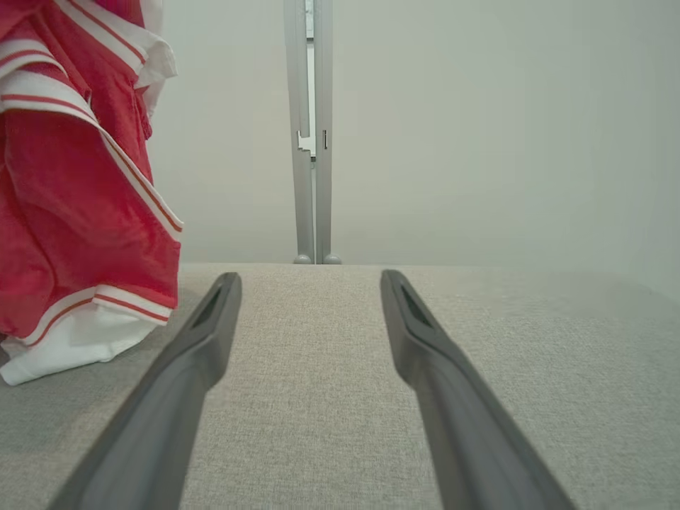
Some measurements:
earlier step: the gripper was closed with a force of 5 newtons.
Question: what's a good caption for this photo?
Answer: a gripper reaches over a plain grey surface with a red and white garment off to the left.

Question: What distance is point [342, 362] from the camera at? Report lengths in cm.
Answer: Roughly 28.9 centimetres.

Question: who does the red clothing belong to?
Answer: i can't tell from the photo who owns it.

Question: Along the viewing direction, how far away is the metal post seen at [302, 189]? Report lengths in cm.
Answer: Close to 70.9 centimetres.

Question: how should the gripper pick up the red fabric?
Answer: pinch a fold of the cloth gently and lift slowly so it doesn't snag or slip.

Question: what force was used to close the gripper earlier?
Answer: 5 newtons

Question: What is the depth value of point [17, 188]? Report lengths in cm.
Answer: Roughly 20.7 centimetres from the viewpoint.

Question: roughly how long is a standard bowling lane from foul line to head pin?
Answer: it's about 18 metres, or 60 feet.

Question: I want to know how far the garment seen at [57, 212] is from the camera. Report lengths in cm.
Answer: About 21.9 centimetres from the camera.

